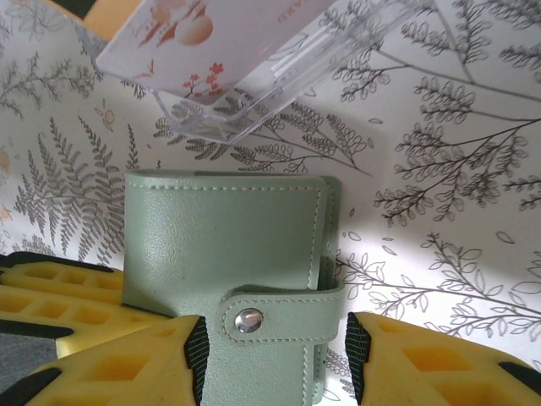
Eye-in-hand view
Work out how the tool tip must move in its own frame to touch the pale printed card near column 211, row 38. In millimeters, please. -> The hand-frame displacement from the fingertips to the pale printed card near column 211, row 38 is 22 millimetres to the left, 75 millimetres up and 56 millimetres forward.
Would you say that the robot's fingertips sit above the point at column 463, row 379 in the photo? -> Yes.
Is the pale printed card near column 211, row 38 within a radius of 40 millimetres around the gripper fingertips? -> no
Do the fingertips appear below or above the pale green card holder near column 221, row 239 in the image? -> The fingertips appear below the pale green card holder near column 221, row 239 in the image.
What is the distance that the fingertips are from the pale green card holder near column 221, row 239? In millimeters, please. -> The Euclidean distance from the gripper fingertips to the pale green card holder near column 221, row 239 is 35 millimetres.
